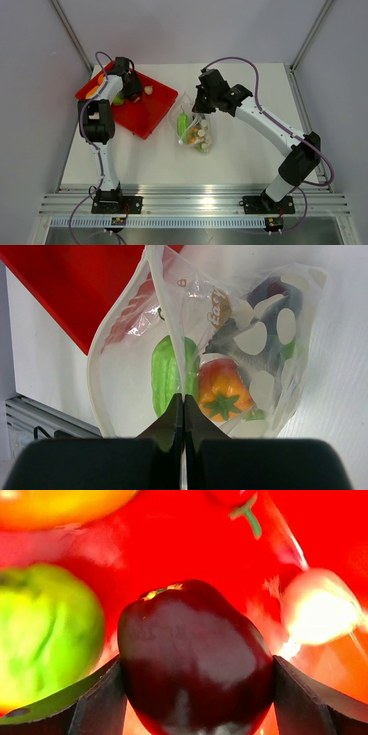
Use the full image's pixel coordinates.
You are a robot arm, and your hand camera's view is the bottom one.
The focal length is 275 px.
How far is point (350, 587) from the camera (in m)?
0.167
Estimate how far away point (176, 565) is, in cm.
17.4
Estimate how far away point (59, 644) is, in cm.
11.5
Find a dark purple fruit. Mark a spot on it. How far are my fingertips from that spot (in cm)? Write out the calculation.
Where the fingertips would meet: pixel (204, 663), depth: about 14.9 cm
Dark purple fruit: pixel (192, 660), depth: about 11.0 cm
Forward = object depth - fingertip depth = 11.0 - 14.9 = -3.9 cm
Right of the fingertips: about -0.4 cm
Down from the fingertips: about -0.6 cm
Straight-line distance = sqrt(forward^2 + right^2 + down^2) = sqrt((-3.9)^2 + (-0.4)^2 + (-0.6)^2) = 4.0 cm
